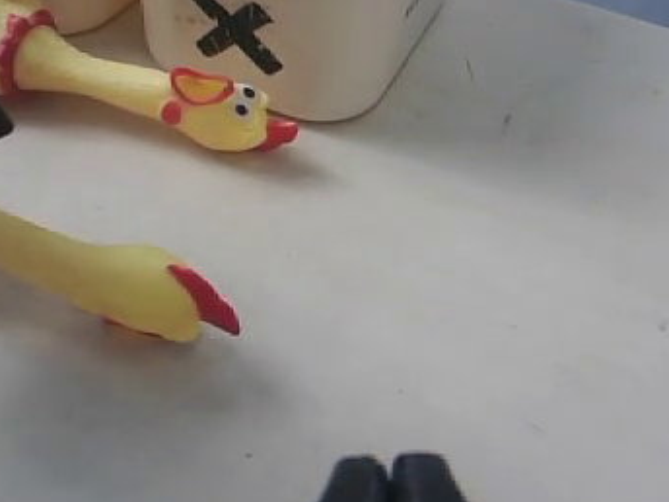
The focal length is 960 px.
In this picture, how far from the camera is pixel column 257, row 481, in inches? around 16.1 in
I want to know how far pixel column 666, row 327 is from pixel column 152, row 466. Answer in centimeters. around 26.9 cm
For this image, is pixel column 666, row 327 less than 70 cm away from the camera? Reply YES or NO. YES
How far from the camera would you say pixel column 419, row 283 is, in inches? around 19.7 in
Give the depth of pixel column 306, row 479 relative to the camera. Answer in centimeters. around 41.1 cm
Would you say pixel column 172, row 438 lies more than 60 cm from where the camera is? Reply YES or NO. NO
